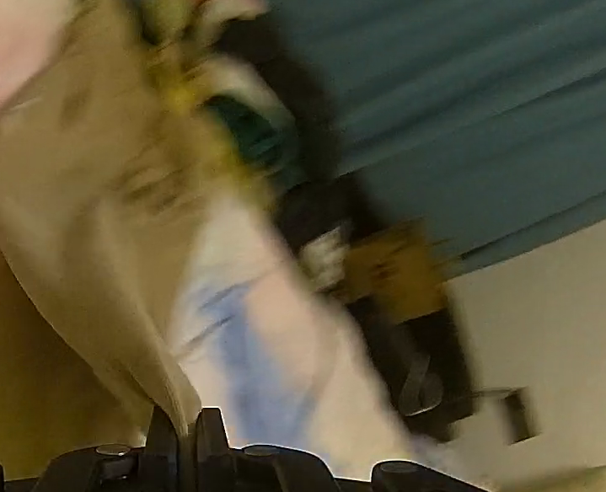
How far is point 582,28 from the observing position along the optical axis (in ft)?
5.516

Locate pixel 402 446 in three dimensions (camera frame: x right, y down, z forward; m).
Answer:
(0.196, 0.371, 1.140)

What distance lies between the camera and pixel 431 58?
1.737 metres

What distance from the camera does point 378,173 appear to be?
1.954 meters

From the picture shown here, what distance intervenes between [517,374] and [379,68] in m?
1.051

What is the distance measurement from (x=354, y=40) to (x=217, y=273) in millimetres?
1197

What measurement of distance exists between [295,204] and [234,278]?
761 mm

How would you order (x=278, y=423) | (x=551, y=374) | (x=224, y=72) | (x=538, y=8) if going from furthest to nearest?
(x=551, y=374), (x=538, y=8), (x=224, y=72), (x=278, y=423)

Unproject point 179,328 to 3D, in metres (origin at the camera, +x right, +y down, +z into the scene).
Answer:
(-0.117, 0.079, 0.591)

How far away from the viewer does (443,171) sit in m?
1.963

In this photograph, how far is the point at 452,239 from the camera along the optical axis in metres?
2.143

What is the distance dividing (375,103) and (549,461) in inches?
47.13

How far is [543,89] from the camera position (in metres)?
1.795

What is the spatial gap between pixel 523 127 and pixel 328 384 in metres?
1.332

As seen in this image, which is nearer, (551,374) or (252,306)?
(252,306)

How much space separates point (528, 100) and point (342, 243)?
0.728 metres

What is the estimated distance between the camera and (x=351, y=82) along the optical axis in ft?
5.818

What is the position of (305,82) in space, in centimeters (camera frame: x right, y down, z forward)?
(1.2, -36.0, 136.9)

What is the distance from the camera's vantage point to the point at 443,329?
193.4 centimetres

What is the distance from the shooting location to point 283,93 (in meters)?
1.356

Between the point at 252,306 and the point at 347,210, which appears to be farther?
the point at 347,210

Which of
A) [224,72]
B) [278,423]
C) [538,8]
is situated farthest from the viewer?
[538,8]

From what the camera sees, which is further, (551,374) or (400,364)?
(551,374)
